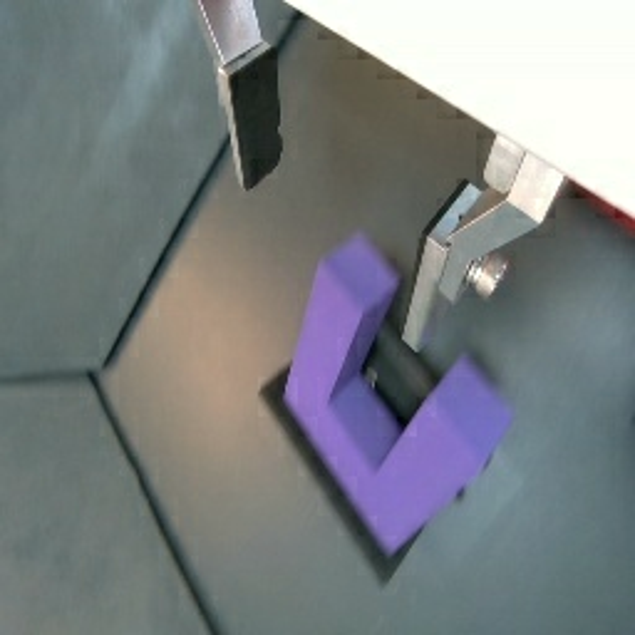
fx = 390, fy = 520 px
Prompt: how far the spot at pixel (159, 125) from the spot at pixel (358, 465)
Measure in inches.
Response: 10.0 inches

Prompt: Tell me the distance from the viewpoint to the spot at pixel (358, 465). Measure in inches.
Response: 8.8 inches

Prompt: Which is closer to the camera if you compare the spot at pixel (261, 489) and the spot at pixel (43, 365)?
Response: the spot at pixel (261, 489)

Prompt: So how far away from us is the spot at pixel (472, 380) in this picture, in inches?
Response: 7.0 inches

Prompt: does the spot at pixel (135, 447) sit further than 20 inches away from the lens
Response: no

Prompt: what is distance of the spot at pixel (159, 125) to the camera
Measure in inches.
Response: 12.4 inches

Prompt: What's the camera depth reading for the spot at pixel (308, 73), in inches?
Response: 12.0 inches

